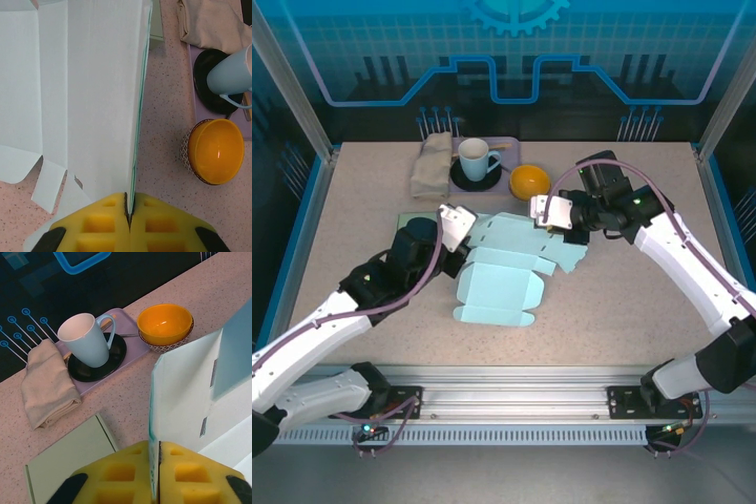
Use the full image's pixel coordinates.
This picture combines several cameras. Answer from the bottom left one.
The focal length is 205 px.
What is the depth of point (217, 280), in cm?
57.2
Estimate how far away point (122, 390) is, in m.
0.435
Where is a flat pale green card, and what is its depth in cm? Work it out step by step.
Location: (69, 457)
Opposite edges: (28, 489), (109, 429)
Size in pixels = √((109 − 28)² + (489 − 429)²) = 101 px
Physical size ≈ 15.4 cm
Distance = focal length × physical size / size in pixels = 205 × 15.4 / 101 = 31.3 cm
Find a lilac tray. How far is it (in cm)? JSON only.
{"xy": [135, 346], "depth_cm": 49.4}
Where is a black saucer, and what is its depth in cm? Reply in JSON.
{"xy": [93, 370], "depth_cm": 47.3}
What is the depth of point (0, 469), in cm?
40.0
